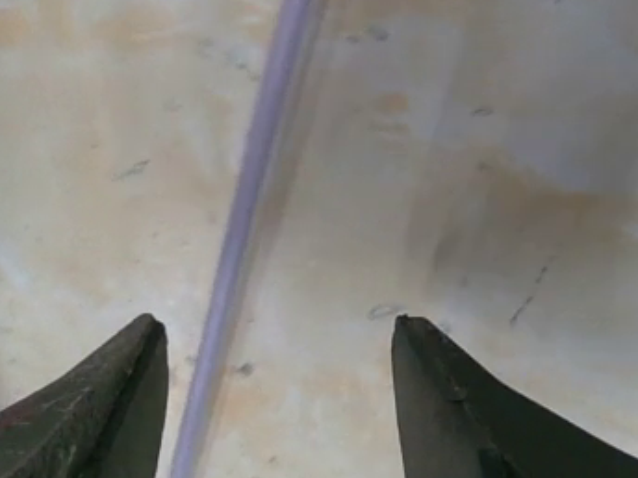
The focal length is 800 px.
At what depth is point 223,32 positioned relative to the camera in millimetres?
148

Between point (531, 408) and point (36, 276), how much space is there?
145 mm

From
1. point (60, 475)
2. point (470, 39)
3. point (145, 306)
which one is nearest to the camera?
point (60, 475)

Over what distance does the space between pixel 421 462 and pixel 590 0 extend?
0.073m

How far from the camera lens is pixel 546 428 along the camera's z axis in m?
0.092

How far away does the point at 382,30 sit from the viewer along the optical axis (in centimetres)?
13.5

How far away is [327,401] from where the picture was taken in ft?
0.610

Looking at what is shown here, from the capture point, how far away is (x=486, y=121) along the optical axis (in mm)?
137

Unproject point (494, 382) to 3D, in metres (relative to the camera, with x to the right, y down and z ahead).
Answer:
(0.024, 0.019, 0.109)

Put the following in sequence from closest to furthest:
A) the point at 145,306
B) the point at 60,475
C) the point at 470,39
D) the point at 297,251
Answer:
the point at 60,475 → the point at 470,39 → the point at 297,251 → the point at 145,306

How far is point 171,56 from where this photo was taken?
0.155 metres

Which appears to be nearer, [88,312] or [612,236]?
[612,236]

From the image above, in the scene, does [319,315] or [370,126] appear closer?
[370,126]

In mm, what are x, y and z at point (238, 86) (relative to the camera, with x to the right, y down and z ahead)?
(-15, -29, 152)

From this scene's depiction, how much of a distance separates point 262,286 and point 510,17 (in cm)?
7.9

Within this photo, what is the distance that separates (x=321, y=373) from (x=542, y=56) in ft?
0.289

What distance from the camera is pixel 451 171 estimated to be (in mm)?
144

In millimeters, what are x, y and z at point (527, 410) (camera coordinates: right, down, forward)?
(25, 21, 99)

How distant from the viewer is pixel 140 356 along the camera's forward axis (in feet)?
0.397

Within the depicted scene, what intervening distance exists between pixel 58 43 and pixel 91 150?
24 millimetres

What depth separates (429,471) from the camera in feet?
0.367

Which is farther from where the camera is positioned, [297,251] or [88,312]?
[88,312]

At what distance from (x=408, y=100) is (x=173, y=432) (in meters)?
0.120
